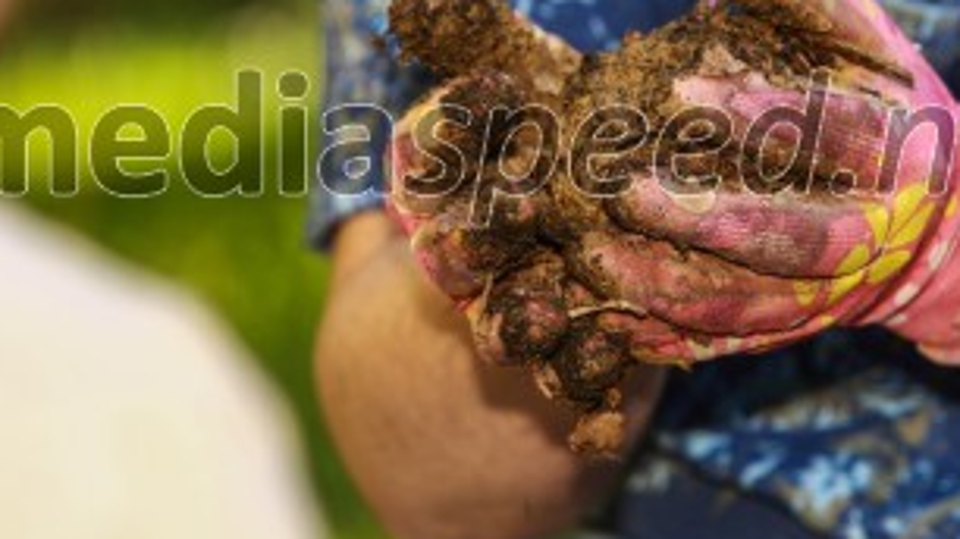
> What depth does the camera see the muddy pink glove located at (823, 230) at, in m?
0.862 meters
